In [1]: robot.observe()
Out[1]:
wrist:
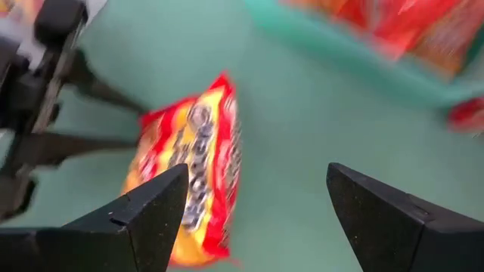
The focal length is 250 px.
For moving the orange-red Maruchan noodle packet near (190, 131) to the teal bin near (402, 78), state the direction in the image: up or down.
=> up
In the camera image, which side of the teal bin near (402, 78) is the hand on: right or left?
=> left
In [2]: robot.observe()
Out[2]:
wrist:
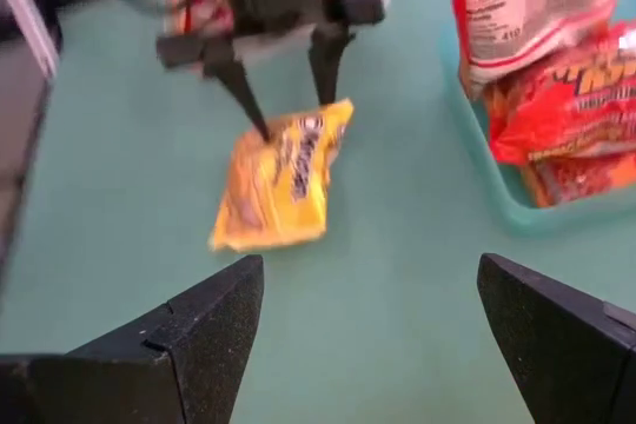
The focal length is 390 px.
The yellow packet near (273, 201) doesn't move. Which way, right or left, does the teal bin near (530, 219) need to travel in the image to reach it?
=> left
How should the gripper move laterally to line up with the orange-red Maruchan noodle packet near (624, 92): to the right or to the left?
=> right
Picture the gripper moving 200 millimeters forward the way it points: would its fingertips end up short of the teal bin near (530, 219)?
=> No
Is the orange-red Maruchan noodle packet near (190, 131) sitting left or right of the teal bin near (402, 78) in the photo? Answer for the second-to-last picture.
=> left
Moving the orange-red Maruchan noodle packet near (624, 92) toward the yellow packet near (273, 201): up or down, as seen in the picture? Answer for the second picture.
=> down
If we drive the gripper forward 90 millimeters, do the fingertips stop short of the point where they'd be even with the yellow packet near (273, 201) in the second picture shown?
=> Yes
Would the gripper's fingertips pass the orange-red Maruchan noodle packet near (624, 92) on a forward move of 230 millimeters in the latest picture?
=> Yes
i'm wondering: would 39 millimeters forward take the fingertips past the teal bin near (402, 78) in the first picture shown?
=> No
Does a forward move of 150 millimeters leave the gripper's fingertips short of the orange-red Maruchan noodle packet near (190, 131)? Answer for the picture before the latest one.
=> No
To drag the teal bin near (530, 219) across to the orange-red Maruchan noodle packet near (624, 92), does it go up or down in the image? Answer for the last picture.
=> up
